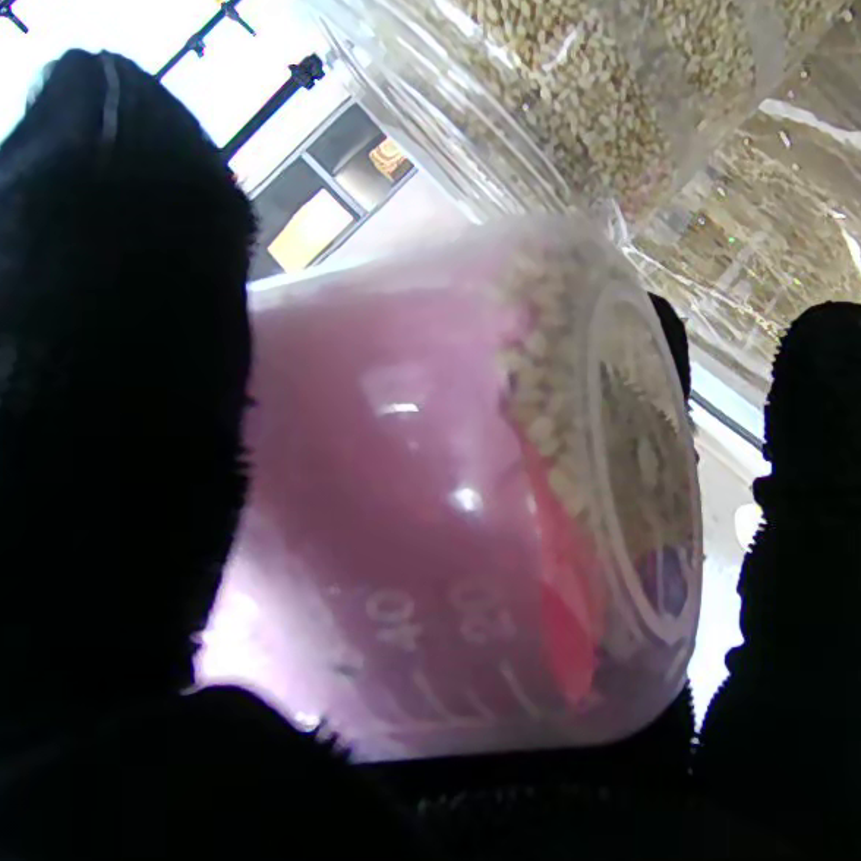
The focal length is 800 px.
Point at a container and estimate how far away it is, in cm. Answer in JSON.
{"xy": [571, 15], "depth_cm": 13.1}
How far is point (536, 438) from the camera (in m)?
0.083
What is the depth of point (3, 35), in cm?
165.7
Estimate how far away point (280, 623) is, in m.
0.093
